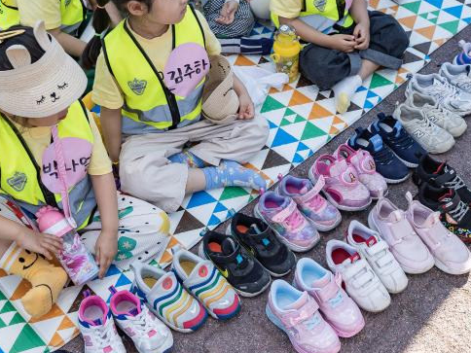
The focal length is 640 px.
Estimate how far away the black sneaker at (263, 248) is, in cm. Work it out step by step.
Edges: (235, 213), (291, 272)
Real size across the view ~ 31.9 cm
Size in pixels = sqrt((291 - 235)**2 + (272 - 213)**2) = 81 px
Distance = focal length * real size / size in pixels = 640 * 31.9 / 81 = 252.0 cm
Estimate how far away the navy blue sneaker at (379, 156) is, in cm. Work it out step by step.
Edges: (355, 131), (405, 180)
Real size across the view ~ 31.0 cm
Size in pixels = sqrt((405 - 355)**2 + (180 - 131)**2) = 70 px
Distance = focal length * real size / size in pixels = 640 * 31.0 / 70 = 283.4 cm
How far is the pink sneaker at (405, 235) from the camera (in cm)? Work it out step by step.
Edges: (376, 201), (430, 270)
Real size across the view ~ 34.2 cm
Size in pixels = sqrt((430 - 376)**2 + (270 - 201)**2) = 88 px
Distance = focal length * real size / size in pixels = 640 * 34.2 / 88 = 248.7 cm
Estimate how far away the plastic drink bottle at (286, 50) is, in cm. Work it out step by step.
Edges: (293, 29), (288, 82)
Real size across the view ~ 27.3 cm
Size in pixels = sqrt((293 - 288)**2 + (82 - 29)**2) = 53 px
Distance = focal length * real size / size in pixels = 640 * 27.3 / 53 = 329.7 cm
